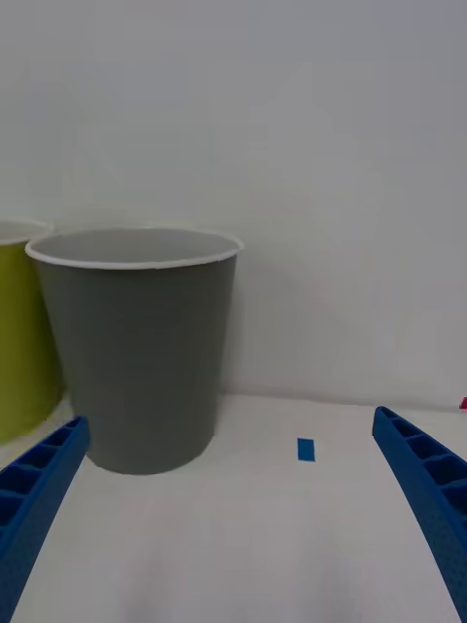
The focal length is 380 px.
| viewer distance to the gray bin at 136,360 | 13.4 inches. |
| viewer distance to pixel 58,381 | 20.5 inches. |
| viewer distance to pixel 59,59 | 17.0 inches. |
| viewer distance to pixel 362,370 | 20.9 inches. |
